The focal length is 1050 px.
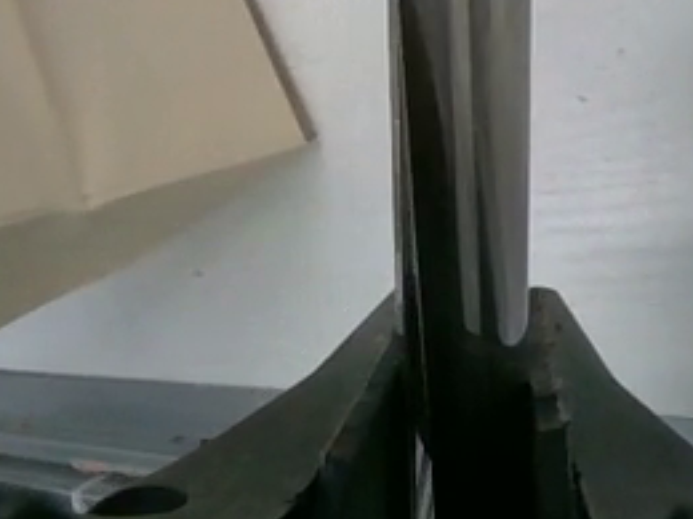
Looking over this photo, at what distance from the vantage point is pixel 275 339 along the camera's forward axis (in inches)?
12.00

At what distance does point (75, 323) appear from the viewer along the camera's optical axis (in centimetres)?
38.2

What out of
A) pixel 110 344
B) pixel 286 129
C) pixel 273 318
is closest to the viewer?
pixel 286 129

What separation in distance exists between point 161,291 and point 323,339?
7.1 centimetres

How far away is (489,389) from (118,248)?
0.568 feet

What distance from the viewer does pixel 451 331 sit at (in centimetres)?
9.7

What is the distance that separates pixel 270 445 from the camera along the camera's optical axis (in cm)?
9.3

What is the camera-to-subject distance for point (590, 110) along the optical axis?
0.206 m

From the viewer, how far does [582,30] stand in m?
0.201

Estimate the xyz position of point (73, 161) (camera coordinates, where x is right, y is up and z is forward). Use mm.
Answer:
(-57, 21, 231)

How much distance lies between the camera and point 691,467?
0.085 meters

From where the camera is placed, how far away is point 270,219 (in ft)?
0.948

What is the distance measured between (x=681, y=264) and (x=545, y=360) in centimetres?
10.1

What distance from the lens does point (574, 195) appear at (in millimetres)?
215

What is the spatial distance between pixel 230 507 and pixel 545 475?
0.083 ft

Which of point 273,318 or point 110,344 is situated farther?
point 110,344

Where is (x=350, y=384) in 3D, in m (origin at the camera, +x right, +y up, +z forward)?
(0.001, -0.013, 0.108)

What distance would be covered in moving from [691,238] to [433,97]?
12.6 centimetres

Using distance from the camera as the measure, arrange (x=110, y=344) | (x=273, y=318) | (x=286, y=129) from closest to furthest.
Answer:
(x=286, y=129), (x=273, y=318), (x=110, y=344)

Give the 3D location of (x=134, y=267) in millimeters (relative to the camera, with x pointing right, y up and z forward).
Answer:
(-65, -2, 344)

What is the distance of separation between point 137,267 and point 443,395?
0.836 ft
